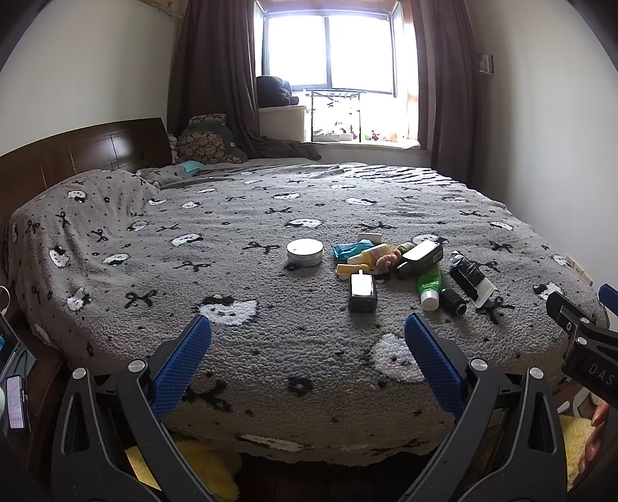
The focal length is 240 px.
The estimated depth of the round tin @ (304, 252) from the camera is 43 cm.
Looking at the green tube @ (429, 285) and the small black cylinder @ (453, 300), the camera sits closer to the small black cylinder.
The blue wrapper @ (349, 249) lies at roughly 46 cm from the camera.
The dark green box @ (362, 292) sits 33 cm from the camera.
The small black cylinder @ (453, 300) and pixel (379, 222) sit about 34 cm from each other.
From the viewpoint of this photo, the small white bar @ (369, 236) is 50 cm away.
